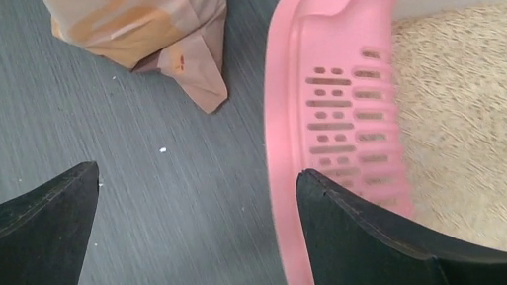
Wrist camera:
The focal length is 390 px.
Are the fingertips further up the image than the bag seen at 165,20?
No.

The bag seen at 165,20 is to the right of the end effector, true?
No

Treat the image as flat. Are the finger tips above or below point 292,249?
In the image, the finger tips are above point 292,249.

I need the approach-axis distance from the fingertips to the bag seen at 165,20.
142 millimetres in the pointing direction.

